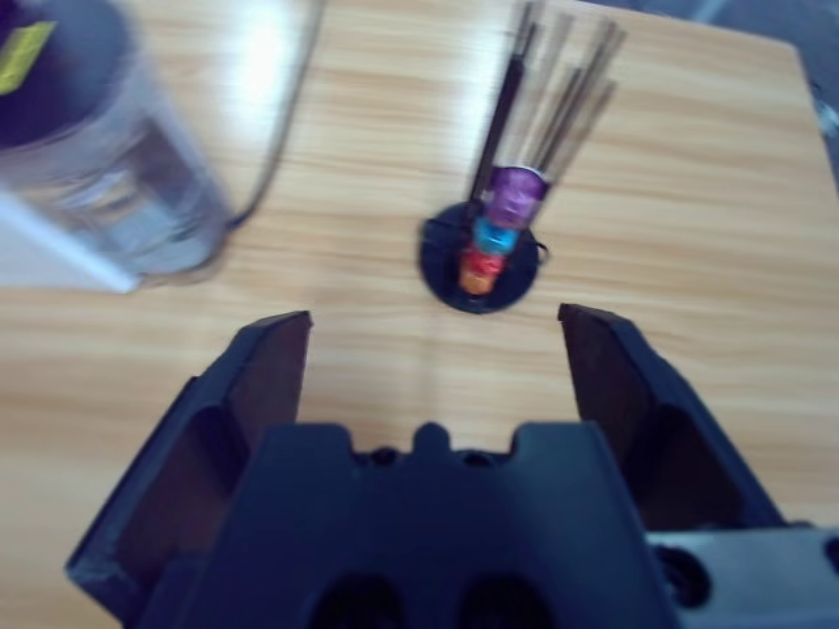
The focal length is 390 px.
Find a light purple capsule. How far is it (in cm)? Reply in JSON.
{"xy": [519, 189], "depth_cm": 21.3}
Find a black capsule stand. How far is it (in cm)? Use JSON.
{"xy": [447, 232], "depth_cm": 34.5}
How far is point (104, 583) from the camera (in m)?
0.049
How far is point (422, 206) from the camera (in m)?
0.365
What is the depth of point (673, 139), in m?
0.412
